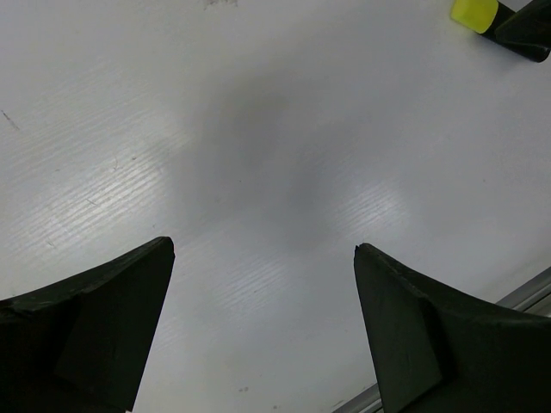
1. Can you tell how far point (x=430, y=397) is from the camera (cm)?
That's 7.7 cm.
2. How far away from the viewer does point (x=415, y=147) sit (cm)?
That's 30.7 cm.
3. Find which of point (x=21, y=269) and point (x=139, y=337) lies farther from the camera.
Point (x=21, y=269), I'd say.
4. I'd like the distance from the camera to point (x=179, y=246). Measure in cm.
Somewhere near 28.0 cm.
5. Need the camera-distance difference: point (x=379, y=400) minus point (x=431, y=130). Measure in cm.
Point (x=379, y=400) sits 5.4 cm further back.
